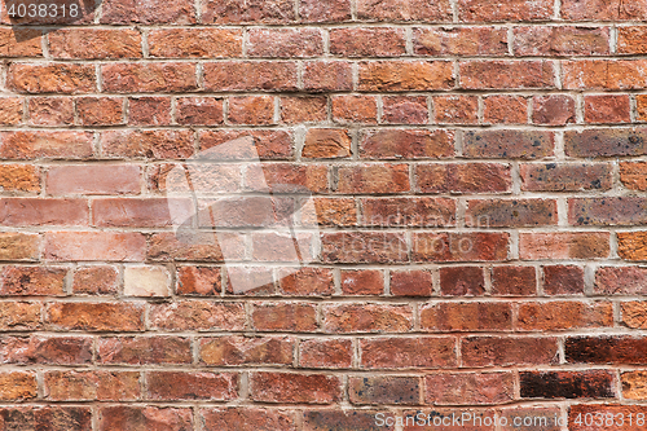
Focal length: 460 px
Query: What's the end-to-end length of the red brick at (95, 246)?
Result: 8.9 in
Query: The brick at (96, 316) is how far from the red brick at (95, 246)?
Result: 6.3 in
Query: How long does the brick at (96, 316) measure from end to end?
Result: 8.5 in
